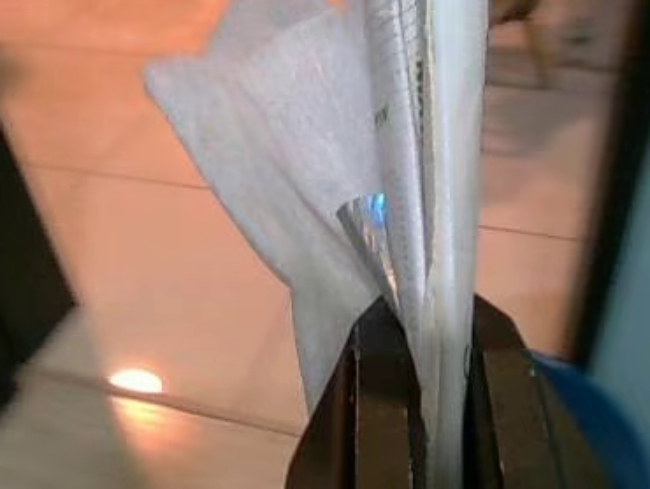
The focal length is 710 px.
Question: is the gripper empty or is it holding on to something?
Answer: it's holding on to some thin, whitish material.

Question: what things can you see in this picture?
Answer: a dark gripper holding some thin white and clear material, a tiled floor with a bright light reflection, and something blue at the lower right.

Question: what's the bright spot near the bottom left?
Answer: a light reflecting off the floor

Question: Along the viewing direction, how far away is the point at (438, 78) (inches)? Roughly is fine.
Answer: 3 inches

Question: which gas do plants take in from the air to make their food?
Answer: carbon dioxide

